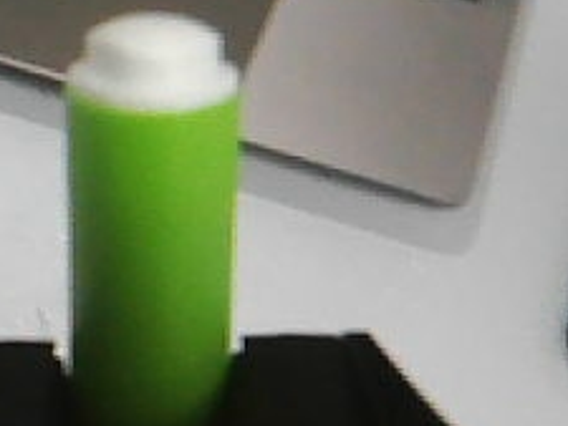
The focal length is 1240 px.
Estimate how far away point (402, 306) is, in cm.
39.2
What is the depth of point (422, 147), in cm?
42.2
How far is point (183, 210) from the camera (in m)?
0.10
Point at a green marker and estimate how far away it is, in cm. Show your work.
Location: (150, 81)
Endpoints: (71, 371), (225, 371)
Size in the image = 225 − 71 = 154 px
Physical size ≈ 1.3 cm
Distance from the camera = focal length × physical size ÷ size in the image = 1240 × 1.3 ÷ 154 = 10.5 cm
